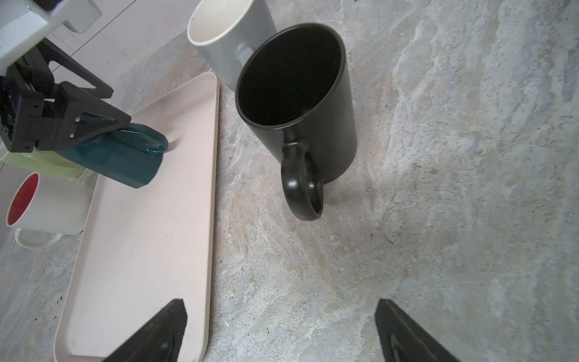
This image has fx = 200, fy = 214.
1. In the left-right direction, how far is the black mug @ [320, 125] from the fingers?
Right 2.5 cm.
2. In the left-right direction, how far is the white mug @ [51, 202] from the fingers?
Left 37.1 cm.
3. In the left-right direction, how far is the dark teal mug @ [123, 154] from the fingers?
Left 22.4 cm.
4. From where this photo was taken, how far away is the black mug @ [320, 125]?
Approximately 13.3 cm.
5. Would the hand remain short of the white mug @ [51, 202] following a 9 cm forward move along its axis?
Yes.
